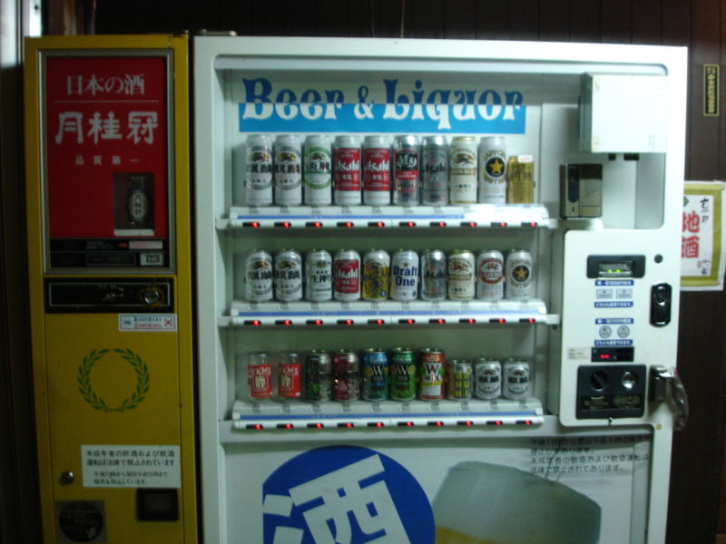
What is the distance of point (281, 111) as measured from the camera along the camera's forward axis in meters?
2.15

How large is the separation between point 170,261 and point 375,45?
42.1 inches

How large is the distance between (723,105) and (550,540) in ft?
7.56

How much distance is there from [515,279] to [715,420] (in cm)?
166

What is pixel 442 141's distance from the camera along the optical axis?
206cm

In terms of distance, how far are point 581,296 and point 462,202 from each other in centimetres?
57

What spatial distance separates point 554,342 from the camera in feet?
7.04

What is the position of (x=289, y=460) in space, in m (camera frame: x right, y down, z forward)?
(-0.29, 0.74, 2.11)

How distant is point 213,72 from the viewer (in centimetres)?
192

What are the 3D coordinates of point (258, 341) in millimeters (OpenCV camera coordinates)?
(-435, 288, 2223)

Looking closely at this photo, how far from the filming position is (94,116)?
188 centimetres

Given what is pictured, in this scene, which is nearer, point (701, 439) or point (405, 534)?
point (405, 534)

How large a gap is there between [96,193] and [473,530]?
6.29ft

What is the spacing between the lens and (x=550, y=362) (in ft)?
7.20

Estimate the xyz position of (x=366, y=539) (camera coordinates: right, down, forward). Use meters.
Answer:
(0.01, 1.05, 2.09)

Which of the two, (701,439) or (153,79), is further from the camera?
(701,439)

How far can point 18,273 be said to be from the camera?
2055mm

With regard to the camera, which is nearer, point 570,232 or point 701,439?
point 570,232

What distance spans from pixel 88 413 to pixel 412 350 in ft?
4.03

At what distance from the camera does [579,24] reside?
8.83ft

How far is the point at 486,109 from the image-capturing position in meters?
2.18
